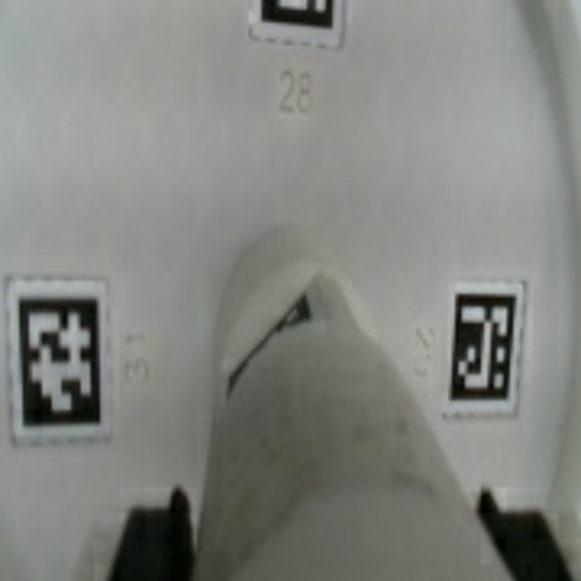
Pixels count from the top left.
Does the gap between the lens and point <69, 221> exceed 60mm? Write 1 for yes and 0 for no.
1
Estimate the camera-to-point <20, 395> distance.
143mm
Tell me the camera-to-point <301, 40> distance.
142mm
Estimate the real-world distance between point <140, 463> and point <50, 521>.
26mm
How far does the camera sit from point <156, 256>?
144mm
